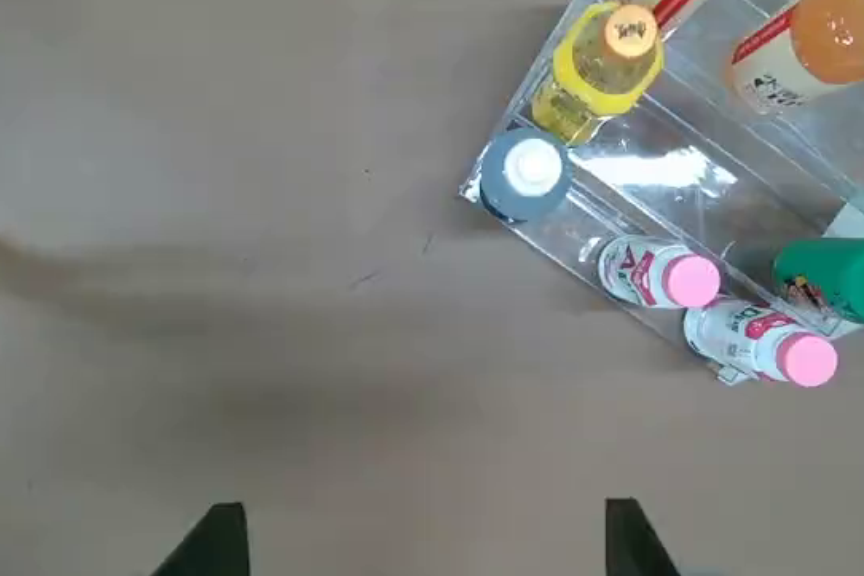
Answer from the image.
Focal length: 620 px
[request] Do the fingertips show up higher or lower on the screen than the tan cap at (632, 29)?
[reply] lower
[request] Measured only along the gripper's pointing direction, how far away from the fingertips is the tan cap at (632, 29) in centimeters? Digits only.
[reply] 19.7
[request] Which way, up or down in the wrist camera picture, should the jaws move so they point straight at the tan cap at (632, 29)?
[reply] up
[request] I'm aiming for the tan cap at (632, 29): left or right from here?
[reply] right
